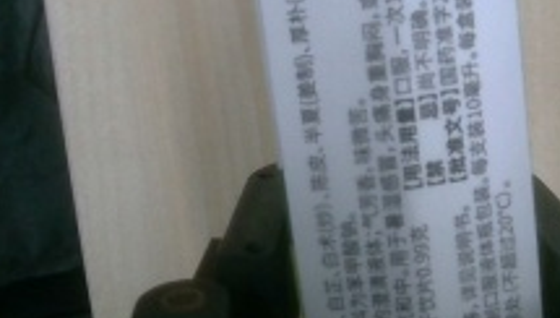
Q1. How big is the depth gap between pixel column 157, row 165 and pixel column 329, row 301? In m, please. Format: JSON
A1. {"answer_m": 0.092}

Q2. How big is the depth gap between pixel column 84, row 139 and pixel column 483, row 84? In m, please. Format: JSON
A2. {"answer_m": 0.098}

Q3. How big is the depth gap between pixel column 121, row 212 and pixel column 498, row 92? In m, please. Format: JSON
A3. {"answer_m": 0.101}

